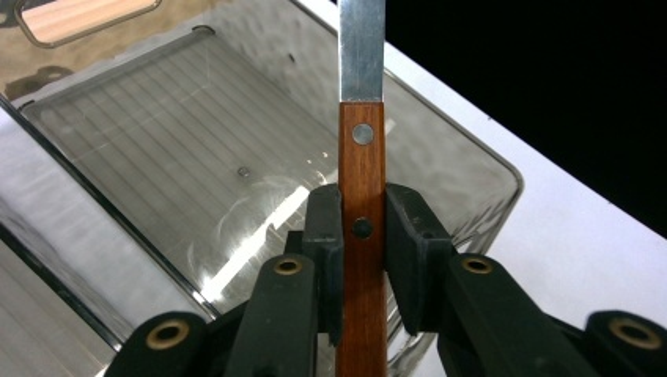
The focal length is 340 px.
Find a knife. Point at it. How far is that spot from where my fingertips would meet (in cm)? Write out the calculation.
Where the fingertips would meet: pixel (362, 211), depth ≈ 11.4 cm
Knife: pixel (362, 347), depth ≈ 9.0 cm
Forward = object depth - fingertip depth = 9.0 - 11.4 = -2.4 cm
Right of the fingertips ≈ -0.2 cm
Down from the fingertips ≈ 3.5 cm
Distance = √(forward² + right² + down²) = √((-2.4)² + (-0.2)² + 3.5²) = 4.2 cm
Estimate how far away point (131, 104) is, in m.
0.235
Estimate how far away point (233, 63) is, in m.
0.272
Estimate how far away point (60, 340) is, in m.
0.164
